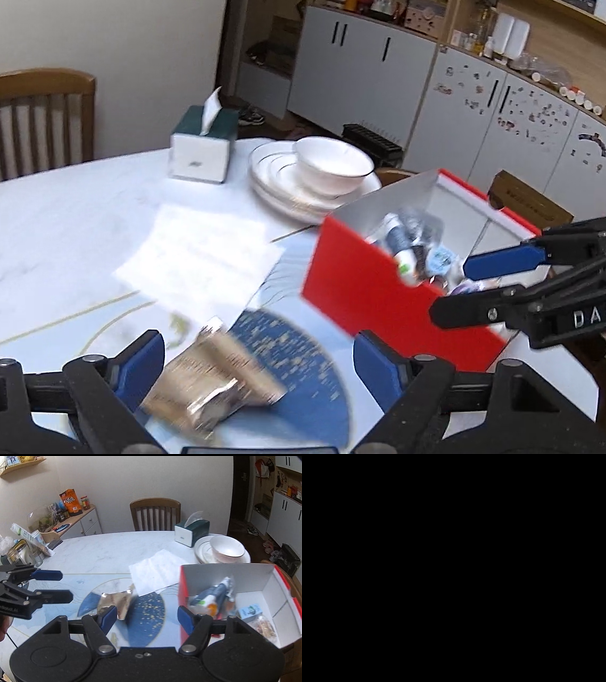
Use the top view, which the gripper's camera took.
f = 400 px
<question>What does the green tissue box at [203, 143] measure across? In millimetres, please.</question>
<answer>roughly 93mm</answer>
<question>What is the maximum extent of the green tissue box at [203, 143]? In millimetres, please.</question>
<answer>roughly 140mm</answer>
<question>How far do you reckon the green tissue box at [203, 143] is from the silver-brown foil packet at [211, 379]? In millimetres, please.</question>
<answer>roughly 377mm</answer>
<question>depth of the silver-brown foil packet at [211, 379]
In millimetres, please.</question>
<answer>roughly 283mm</answer>
